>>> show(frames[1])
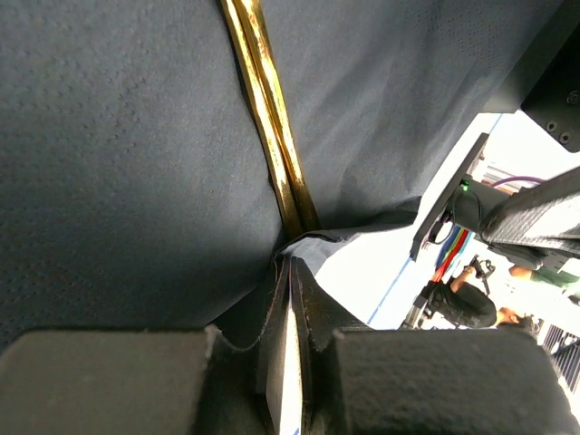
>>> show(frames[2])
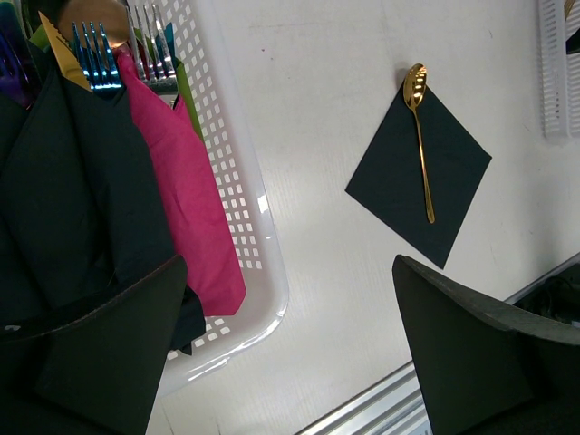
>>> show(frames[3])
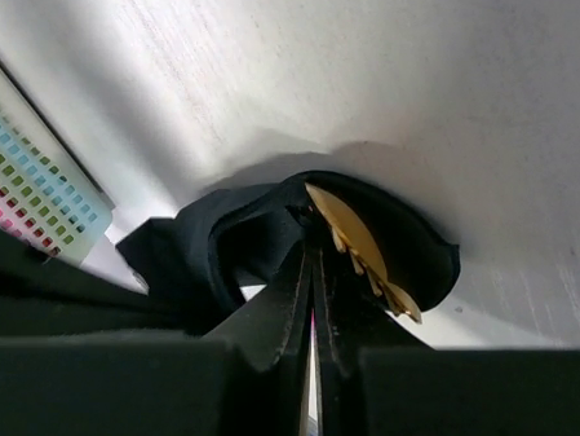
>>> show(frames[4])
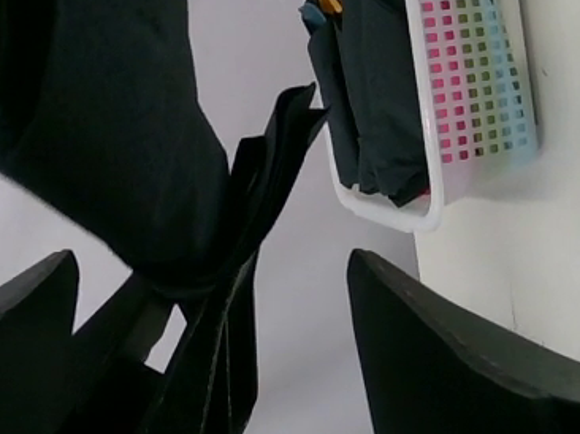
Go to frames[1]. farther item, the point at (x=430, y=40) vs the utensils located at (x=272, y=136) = the point at (x=430, y=40)
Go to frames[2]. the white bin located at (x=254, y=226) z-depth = 27.2 cm
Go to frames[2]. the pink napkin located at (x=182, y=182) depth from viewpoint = 26.6 cm
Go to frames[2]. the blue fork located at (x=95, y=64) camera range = 23.5 cm
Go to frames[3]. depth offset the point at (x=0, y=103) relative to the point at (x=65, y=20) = 18.3 cm
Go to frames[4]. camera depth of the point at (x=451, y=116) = 43.3 cm
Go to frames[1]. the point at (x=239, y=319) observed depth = 8.3 cm
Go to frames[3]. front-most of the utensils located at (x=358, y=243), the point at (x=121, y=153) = the utensils located at (x=358, y=243)
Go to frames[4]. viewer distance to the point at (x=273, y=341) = 82.2 cm
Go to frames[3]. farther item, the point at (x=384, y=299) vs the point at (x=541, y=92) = the point at (x=384, y=299)
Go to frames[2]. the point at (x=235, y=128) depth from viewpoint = 25.8 cm
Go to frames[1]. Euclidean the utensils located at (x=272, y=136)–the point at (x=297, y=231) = 4.7 cm
